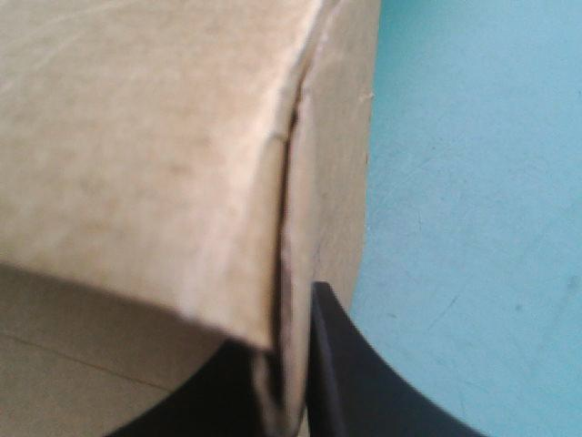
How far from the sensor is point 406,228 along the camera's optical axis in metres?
0.287

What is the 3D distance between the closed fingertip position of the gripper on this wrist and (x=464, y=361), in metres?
0.175

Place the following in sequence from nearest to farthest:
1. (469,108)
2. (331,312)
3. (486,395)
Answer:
(331,312) → (486,395) → (469,108)

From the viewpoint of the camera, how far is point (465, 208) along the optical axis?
292 millimetres

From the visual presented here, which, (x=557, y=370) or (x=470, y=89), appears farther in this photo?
(x=470, y=89)

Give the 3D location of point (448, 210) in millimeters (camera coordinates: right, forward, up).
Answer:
(103, 291, -9)

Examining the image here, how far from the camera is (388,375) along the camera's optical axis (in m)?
0.078

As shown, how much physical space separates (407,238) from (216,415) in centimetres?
23.7

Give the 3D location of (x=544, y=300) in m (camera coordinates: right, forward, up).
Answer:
(0.150, 0.267, -0.061)

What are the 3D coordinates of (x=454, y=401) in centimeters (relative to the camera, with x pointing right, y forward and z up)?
(9.0, 24.7, -11.1)

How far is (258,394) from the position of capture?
0.231ft

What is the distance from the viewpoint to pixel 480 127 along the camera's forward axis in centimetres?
31.4

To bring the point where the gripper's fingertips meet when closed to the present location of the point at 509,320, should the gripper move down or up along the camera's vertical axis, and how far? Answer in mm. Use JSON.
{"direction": "down", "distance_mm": 39}

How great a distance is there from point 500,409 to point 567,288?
3.26 inches

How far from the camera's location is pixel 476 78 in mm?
331

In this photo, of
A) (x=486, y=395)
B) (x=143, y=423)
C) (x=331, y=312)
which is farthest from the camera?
(x=486, y=395)

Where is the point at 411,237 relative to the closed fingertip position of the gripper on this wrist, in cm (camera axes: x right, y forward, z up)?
(7.6, 16.2, 0.7)

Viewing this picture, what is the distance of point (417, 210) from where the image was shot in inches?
11.48

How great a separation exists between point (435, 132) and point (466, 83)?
1.93 inches

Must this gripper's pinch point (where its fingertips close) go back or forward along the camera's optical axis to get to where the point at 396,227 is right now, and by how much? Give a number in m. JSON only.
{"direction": "forward", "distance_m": 0.165}

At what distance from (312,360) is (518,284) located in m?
0.225

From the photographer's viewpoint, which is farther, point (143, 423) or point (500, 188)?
point (500, 188)

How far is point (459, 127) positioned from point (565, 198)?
8.0cm

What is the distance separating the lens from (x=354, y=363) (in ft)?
0.265

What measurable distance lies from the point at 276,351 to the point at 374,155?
238 mm

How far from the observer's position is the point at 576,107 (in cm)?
31.8

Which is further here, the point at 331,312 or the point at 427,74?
the point at 427,74
